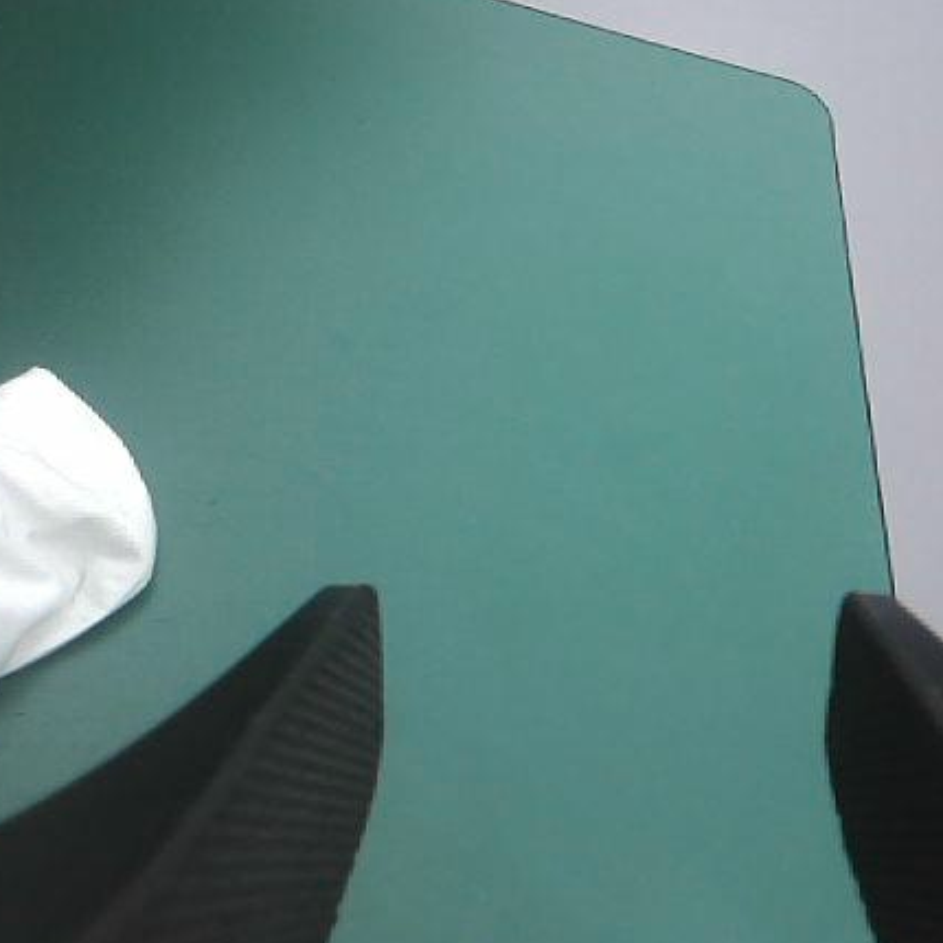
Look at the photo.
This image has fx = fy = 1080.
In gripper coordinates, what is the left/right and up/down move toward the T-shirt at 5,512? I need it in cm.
23.3cm left, 12.6cm down
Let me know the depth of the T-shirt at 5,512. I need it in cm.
around 42.7cm
